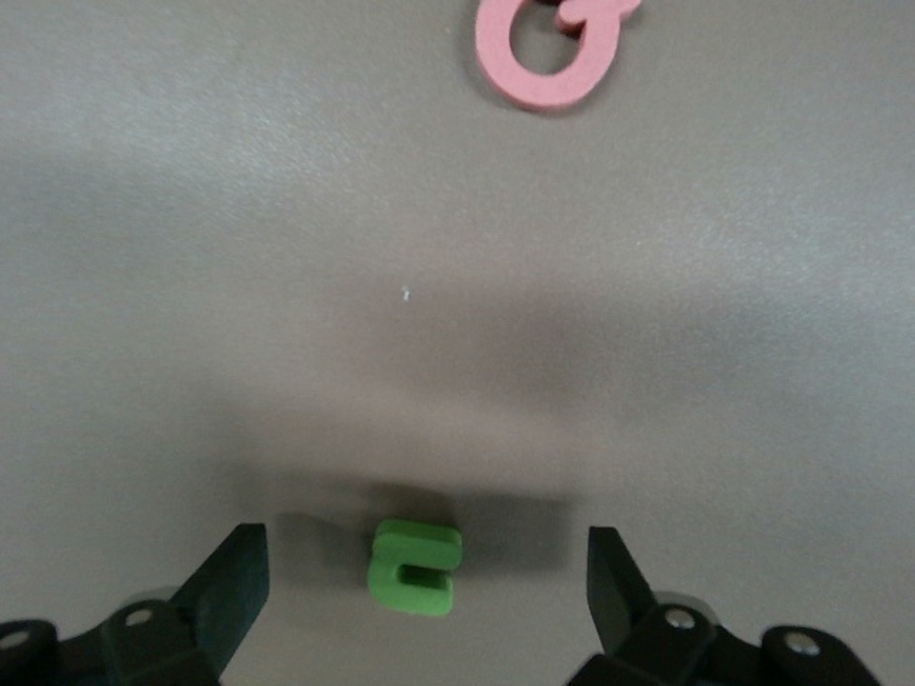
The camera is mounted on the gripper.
In order to align with the pink letter at (551, 50), should the arm translate left or right? Tell me briefly. Answer: Confirmed: right.
Report fingertip-to-green letter at (416, 565) range. Use metres. Answer in a sentence. Answer: Distance is 0.015 m.
